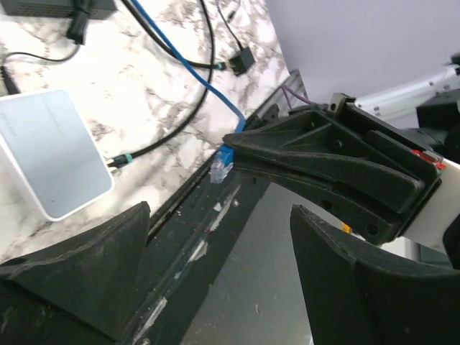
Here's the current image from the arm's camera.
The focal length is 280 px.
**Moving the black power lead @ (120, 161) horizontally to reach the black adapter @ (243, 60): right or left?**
Right.

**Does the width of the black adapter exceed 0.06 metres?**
No.

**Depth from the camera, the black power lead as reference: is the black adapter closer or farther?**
Farther.

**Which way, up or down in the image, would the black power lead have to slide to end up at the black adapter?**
Up.

